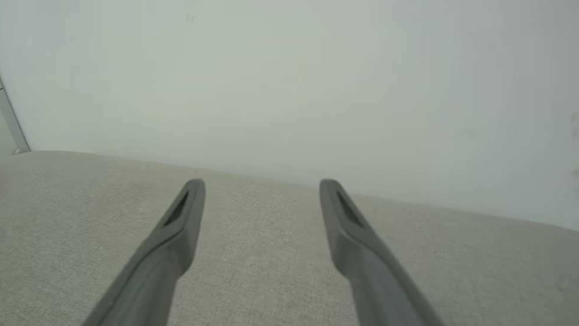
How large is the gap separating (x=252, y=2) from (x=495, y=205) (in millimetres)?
618

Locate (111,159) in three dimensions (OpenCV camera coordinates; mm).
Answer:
(-360, -7, 548)

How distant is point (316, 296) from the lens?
274mm

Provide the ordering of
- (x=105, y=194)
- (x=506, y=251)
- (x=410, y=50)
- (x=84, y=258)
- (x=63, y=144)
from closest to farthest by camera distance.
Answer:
(x=84, y=258) → (x=506, y=251) → (x=105, y=194) → (x=410, y=50) → (x=63, y=144)

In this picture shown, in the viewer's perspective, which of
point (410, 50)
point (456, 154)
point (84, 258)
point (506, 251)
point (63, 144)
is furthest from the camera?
point (63, 144)

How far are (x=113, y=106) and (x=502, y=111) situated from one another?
0.839 metres

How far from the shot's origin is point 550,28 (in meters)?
0.473

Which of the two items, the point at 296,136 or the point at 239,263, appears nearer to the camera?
the point at 239,263

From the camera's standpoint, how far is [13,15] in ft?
2.127

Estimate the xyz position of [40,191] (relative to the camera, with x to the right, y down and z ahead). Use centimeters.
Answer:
(-39.6, 4.4, 41.0)

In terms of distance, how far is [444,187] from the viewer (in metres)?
0.613

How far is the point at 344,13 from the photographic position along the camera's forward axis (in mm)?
519

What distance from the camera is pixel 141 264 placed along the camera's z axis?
6.9 cm

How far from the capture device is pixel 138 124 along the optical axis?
70.5cm

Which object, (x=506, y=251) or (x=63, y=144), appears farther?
(x=63, y=144)

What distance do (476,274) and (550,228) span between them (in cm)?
21.3

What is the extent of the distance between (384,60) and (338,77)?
0.275ft

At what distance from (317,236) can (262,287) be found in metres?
0.102

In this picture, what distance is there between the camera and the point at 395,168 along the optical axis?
61.7 cm

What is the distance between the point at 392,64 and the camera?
538 mm

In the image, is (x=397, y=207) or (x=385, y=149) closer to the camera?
(x=397, y=207)

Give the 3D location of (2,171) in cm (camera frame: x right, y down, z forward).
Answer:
(-54.1, 1.5, 47.4)

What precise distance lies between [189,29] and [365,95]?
0.379 meters
